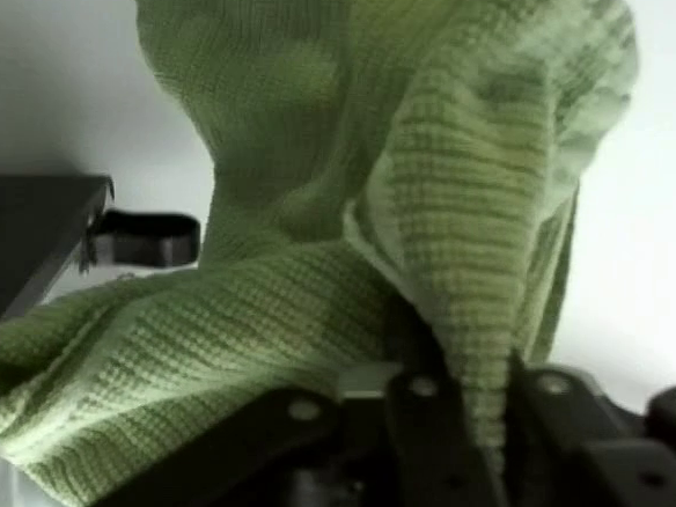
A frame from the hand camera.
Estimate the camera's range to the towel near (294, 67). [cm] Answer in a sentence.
Seen from the camera, the towel near (294, 67) lies at a depth of 17.8cm.
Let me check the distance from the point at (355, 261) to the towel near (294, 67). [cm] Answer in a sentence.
The point at (355, 261) and the towel near (294, 67) sit about 4.6cm from each other.
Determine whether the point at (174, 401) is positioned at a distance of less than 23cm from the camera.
Yes.
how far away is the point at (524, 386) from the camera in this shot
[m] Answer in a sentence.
The point at (524, 386) lies at roughly 0.130m from the camera.
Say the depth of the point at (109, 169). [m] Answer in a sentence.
Relative to the camera, the point at (109, 169) sits at a depth of 0.372m.
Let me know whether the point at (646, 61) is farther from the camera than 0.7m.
No.
